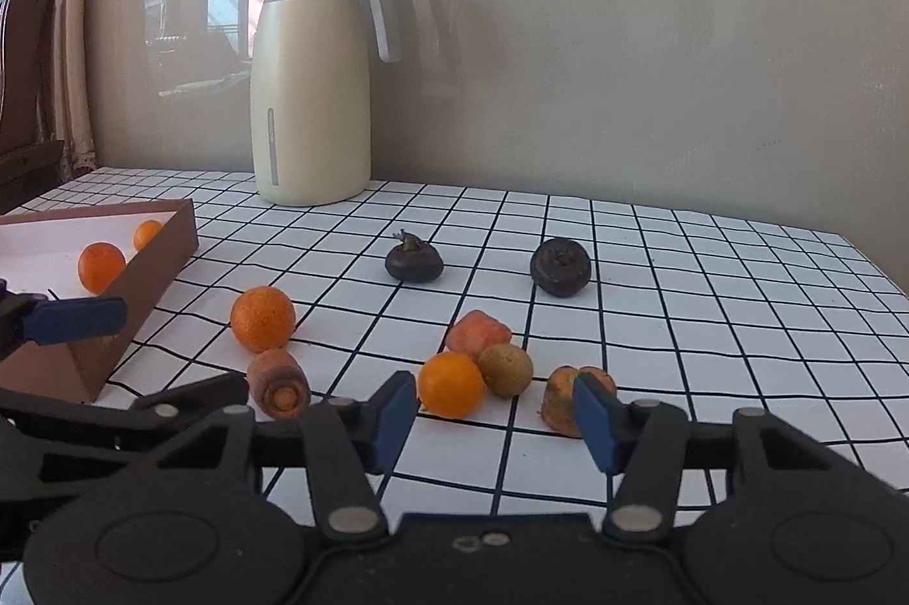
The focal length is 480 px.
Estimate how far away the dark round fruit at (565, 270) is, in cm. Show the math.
Actual size: about 4.2 cm
Opposite edges: (540, 245), (582, 287)
Size in pixels = sqrt((582 - 540)^2 + (287 - 245)^2) = 59 px
Distance from the camera = focal length * actual size / size in pixels = 480 * 4.2 / 59 = 34.2 cm
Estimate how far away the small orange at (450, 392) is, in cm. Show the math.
Actual size: about 3.2 cm
Opposite edges: (450, 351), (450, 418)
Size in pixels = 418 - 351 = 67 px
Distance from the camera = focal length * actual size / size in pixels = 480 * 3.2 / 67 = 22.9 cm
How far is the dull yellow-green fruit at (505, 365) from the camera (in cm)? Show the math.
Actual size: about 2.8 cm
Opposite edges: (497, 344), (518, 395)
Size in pixels = sqrt((518 - 497)^2 + (395 - 344)^2) = 55 px
Distance from the camera = focal length * actual size / size in pixels = 480 * 2.8 / 55 = 24.4 cm
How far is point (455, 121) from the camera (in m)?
0.551
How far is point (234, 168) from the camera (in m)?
0.620
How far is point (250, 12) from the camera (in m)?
0.523
